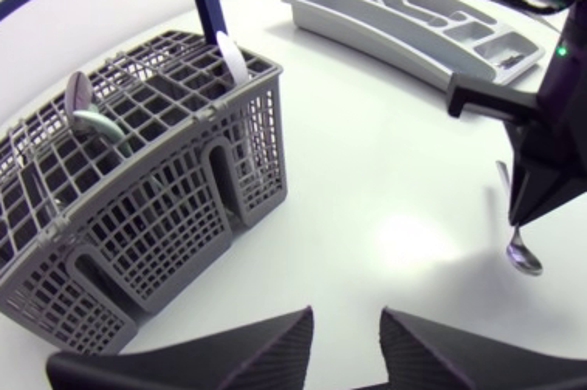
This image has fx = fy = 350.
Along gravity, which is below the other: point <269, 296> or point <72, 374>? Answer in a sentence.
It's point <269, 296>.
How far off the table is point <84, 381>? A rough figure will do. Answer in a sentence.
It's 7 inches up.
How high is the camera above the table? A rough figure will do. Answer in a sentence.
The camera is at 9 inches.
